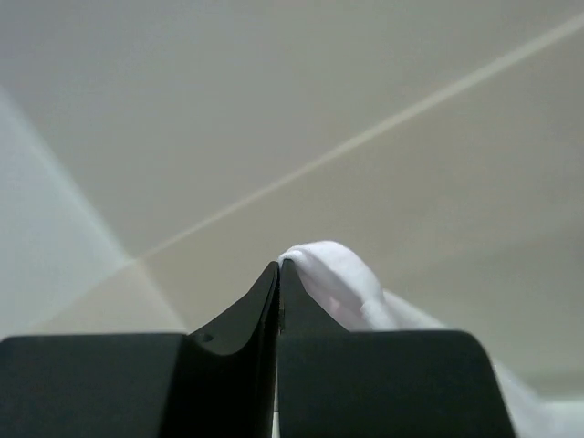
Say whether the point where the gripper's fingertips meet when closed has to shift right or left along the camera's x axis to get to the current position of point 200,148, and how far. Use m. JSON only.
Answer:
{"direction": "left", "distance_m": 0.182}

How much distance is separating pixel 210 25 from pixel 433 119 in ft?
1.297

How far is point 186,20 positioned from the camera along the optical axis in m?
0.600

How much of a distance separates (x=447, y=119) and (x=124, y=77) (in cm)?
60.2

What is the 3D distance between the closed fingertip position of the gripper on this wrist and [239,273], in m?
0.681

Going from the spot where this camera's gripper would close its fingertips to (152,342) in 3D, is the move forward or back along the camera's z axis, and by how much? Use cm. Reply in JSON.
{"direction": "back", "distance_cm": 11.6}

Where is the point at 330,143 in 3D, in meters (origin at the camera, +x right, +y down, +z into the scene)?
(0.063, -0.134, 0.612)

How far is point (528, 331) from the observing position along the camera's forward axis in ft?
1.941

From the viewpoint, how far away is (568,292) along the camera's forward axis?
534 mm

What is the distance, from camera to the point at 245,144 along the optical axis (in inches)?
26.68

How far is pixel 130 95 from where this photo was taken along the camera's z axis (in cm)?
71.7

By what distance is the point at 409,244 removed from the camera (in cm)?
60.3

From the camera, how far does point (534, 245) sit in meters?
0.519

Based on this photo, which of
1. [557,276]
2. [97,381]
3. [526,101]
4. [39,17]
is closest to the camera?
[97,381]

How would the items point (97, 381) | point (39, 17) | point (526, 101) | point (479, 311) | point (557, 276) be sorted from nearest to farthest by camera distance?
point (97, 381), point (526, 101), point (557, 276), point (479, 311), point (39, 17)

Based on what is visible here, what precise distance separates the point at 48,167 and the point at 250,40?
24.41 inches

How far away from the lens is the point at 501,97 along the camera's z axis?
1.508ft

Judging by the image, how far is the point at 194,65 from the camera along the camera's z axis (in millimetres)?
636

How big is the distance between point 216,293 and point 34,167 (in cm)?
52.2

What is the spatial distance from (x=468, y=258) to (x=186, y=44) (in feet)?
1.958

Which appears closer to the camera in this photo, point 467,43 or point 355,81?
point 467,43

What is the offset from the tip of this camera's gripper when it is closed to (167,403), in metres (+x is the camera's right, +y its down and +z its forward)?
(-0.006, -0.004, -0.119)

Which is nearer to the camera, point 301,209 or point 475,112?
point 475,112

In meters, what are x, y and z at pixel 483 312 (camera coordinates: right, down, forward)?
(0.324, 0.154, 0.608)

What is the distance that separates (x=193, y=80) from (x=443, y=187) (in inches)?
18.48

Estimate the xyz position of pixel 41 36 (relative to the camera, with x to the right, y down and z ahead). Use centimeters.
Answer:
(-52.2, -38.4, 73.4)

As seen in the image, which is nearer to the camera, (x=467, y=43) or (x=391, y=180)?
(x=467, y=43)
